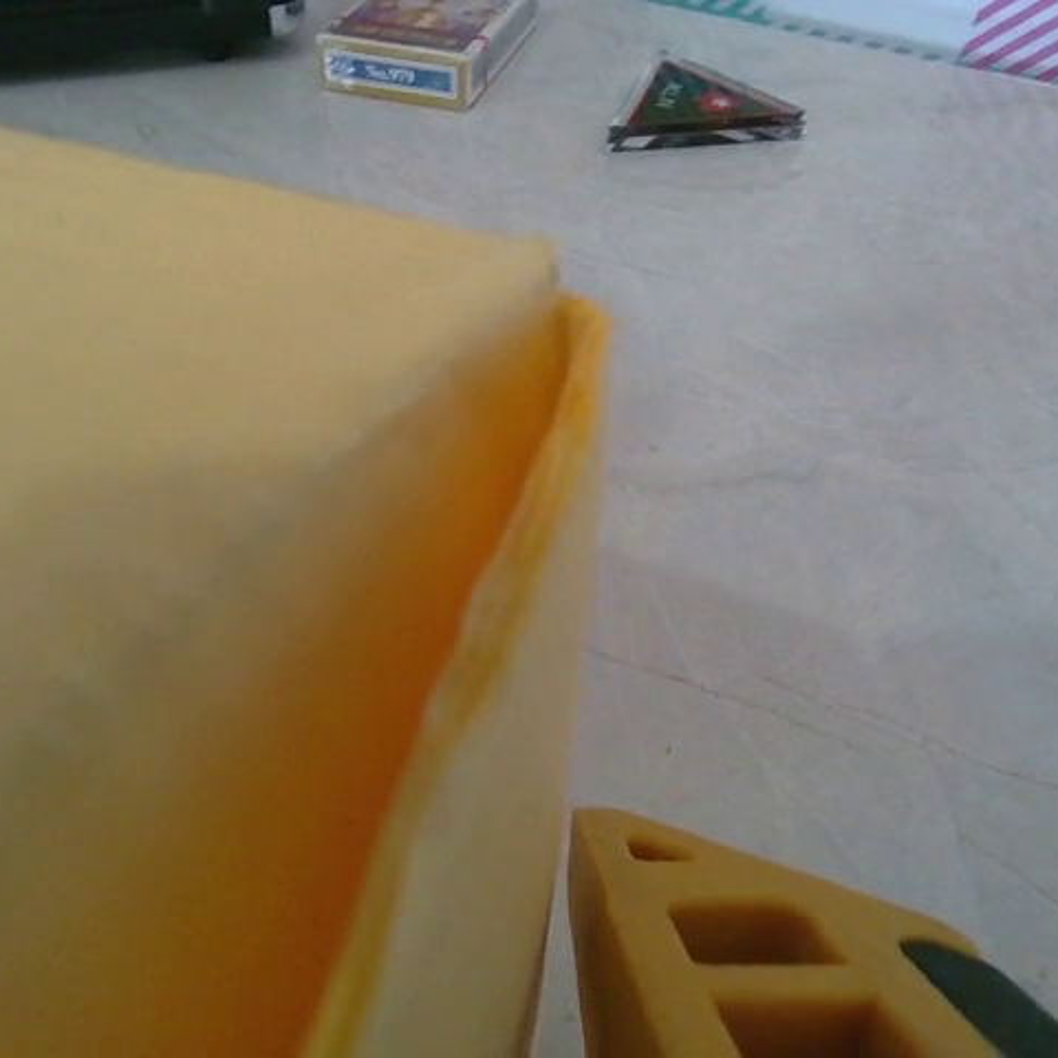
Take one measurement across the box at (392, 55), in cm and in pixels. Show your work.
Physical span ≈ 7.4 cm
Endpoints: (320, 55), (512, 55)
Span in the image = 512 − 320 = 192 px
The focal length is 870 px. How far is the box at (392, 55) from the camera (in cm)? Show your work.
Depth = focal length × physical span / span in the image = 870 × 7.4 / 192 = 33.5 cm
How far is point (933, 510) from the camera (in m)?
0.19
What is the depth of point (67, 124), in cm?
31.1
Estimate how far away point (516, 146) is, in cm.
29.8
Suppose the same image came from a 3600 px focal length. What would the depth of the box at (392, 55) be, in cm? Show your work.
Depth = focal length × physical span / span in the image = 3600 × 7.4 / 192 = 138.8 cm
